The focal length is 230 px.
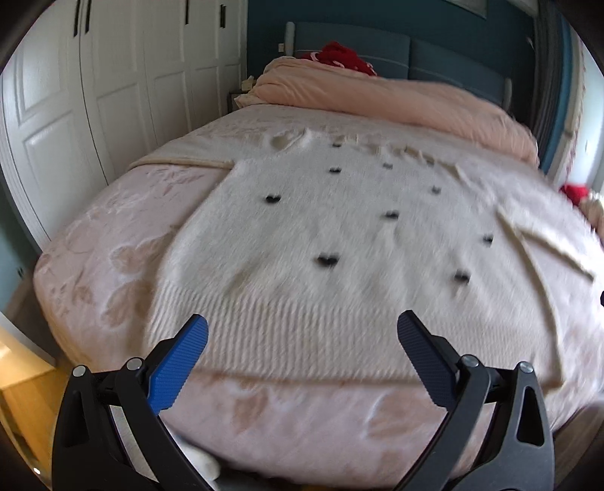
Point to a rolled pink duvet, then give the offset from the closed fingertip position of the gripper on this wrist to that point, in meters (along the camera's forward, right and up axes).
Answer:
(396,98), offset (0.670, 0.414, 0.674)

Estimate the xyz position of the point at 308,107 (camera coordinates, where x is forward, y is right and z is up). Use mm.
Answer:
(870, 30, 593)

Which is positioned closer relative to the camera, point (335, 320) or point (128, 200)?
point (335, 320)

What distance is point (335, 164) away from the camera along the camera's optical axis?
40.6cm

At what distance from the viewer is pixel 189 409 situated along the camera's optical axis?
0.13m

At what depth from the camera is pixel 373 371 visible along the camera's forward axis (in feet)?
0.49

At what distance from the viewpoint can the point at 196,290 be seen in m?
0.19

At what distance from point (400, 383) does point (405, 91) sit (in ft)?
3.65

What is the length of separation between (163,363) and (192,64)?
1.75 meters

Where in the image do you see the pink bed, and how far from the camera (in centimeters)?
[113, 257], 22.0 centimeters

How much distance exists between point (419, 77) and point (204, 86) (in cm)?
162.8

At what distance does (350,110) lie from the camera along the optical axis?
84.9 cm

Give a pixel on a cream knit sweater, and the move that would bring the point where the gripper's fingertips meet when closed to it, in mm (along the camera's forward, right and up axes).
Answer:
[340,242], offset (119, 42, 39)

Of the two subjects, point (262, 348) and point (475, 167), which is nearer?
point (262, 348)

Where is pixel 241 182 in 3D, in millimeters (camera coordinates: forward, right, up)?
(338, -91, 98)

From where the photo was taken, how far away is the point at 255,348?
0.16 metres

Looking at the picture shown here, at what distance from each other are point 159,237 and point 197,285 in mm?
110

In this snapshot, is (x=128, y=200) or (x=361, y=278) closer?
(x=361, y=278)

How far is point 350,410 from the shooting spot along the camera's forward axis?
135mm

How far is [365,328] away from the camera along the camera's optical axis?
0.570ft
